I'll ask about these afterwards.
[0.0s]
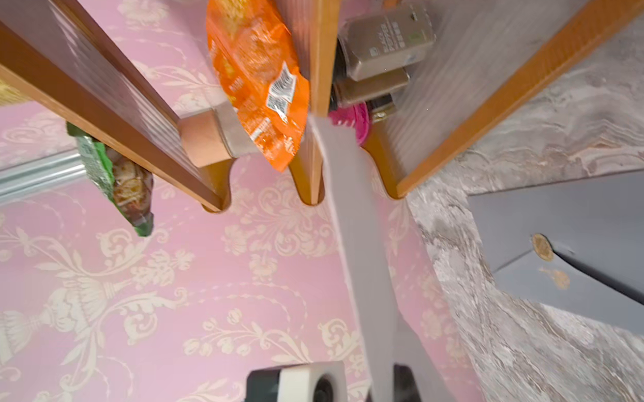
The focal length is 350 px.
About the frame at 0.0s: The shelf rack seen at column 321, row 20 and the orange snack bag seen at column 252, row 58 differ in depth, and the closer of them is the shelf rack.
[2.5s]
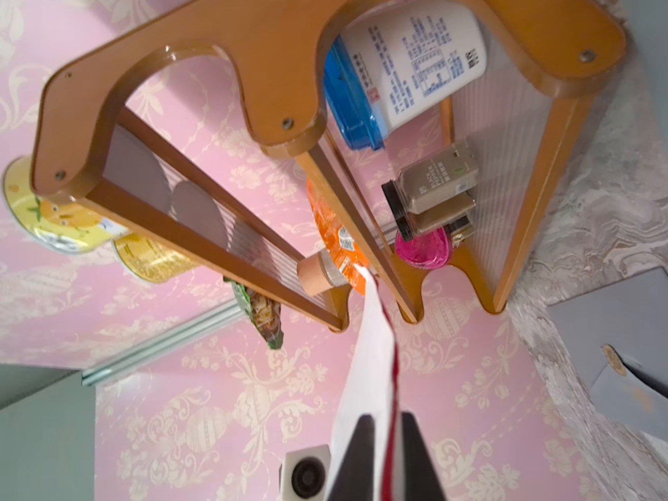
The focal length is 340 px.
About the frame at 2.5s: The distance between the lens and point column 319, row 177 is 8 inches.
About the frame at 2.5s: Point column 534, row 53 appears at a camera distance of 6 inches.
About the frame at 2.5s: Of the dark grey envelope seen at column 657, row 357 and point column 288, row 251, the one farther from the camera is point column 288, row 251.
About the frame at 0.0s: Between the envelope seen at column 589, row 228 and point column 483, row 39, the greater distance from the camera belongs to point column 483, row 39.
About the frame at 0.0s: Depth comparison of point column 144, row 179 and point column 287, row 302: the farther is point column 287, row 302.
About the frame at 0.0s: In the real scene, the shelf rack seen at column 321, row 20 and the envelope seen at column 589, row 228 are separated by 9 inches, point to point.
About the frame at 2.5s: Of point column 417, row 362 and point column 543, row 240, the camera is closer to point column 543, row 240.
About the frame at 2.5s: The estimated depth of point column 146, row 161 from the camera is 12 inches.
